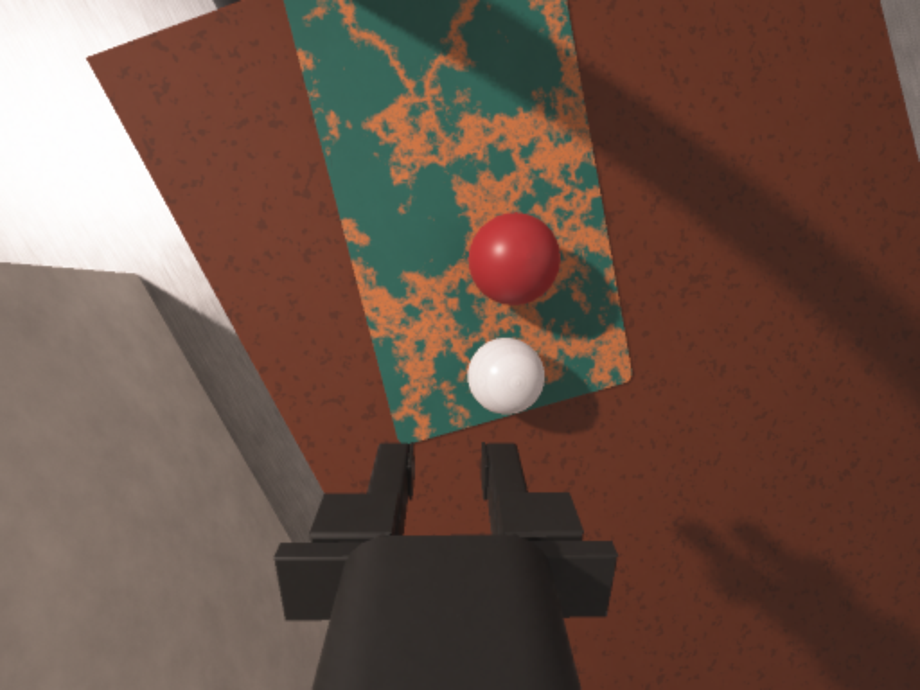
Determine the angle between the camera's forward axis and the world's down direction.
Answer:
12 deg.
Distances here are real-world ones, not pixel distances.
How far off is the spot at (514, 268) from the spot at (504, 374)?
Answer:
7 cm.
